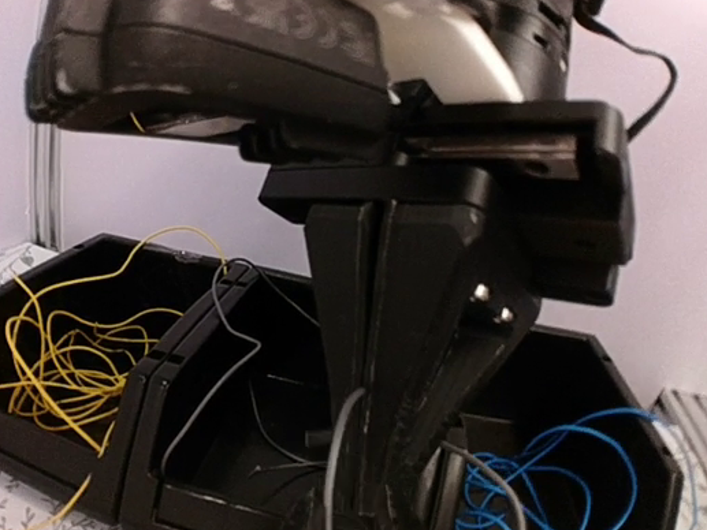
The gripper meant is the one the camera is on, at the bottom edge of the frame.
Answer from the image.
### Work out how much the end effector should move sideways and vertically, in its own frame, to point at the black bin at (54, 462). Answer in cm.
13.0 centimeters to the left / 6.0 centimeters down

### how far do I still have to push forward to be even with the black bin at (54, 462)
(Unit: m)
0.050 meters

